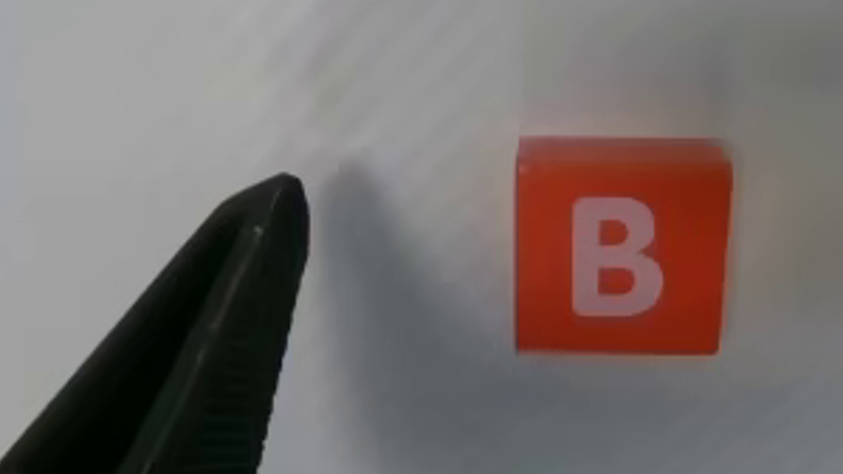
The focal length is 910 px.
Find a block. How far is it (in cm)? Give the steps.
Pixel: (624, 201)
Edge pixels: (624, 139), (624, 354)
Size in the image = 354 - 139 = 215 px
Physical size ≈ 3.1 cm
Depth = focal length * physical size / size in the image = 910 * 3.1 / 215 = 13.1 cm
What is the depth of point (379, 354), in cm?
15.0
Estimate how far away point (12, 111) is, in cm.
13.7
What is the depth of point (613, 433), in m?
0.15
